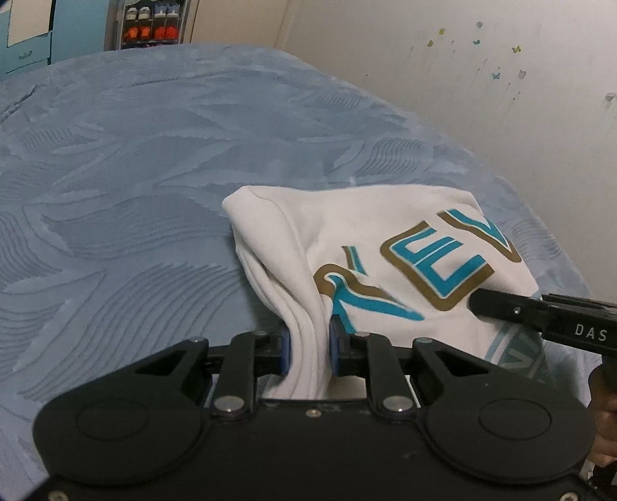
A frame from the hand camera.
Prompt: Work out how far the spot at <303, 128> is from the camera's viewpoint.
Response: It's roughly 357 millimeters from the lens.

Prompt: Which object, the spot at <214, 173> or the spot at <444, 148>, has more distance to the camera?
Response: The spot at <444, 148> is further away.

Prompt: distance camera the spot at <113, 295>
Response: The spot at <113, 295> sits about 141 millimeters away.

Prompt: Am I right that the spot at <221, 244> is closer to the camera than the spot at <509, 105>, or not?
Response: yep

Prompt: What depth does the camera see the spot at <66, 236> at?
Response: The spot at <66, 236> sits about 158 millimeters away.

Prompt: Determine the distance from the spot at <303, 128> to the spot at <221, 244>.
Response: Just about 236 millimeters.

